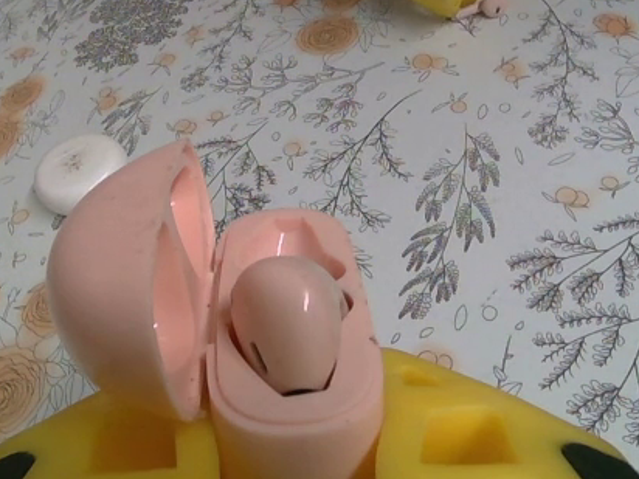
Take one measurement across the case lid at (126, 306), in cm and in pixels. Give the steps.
Real size ≈ 2.9 cm
Opposite edges: (117, 391), (142, 157)
Size in the image = √((142 - 117)² + (391 - 157)²) = 235 px
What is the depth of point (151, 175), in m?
0.076
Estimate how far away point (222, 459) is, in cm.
6.7
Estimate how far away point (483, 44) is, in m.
0.345
